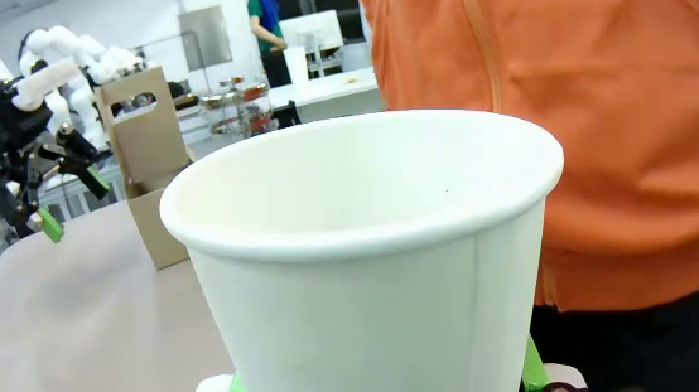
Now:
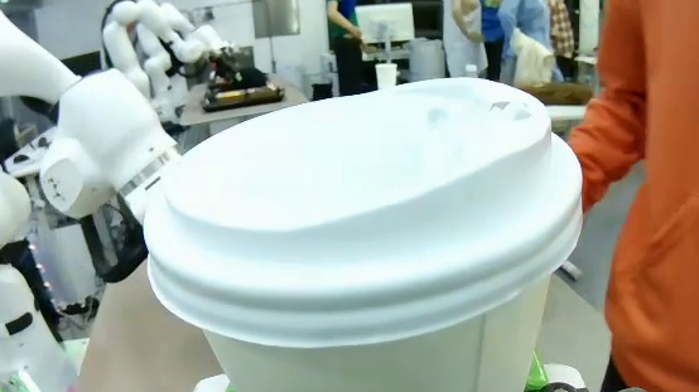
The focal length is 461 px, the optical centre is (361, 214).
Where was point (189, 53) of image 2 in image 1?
[104, 73]
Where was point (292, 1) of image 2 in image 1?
[220, 30]
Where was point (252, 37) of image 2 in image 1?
[186, 70]
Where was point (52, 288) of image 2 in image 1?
hidden
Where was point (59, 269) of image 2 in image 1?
hidden
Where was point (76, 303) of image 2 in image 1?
hidden
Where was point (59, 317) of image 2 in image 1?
hidden
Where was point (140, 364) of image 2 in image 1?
out of view
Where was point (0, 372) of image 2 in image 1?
out of view
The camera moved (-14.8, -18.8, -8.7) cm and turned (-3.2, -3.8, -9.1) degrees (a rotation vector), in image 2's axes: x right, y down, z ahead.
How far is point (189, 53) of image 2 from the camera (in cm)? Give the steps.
In image 1: (104, 73)
Lens distortion: too large to triangulate
Estimated depth ≈ 198.3 cm
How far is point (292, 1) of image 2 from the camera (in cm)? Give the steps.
In image 1: (220, 30)
Lens distortion: too large to triangulate
Estimated depth ≈ 568.6 cm
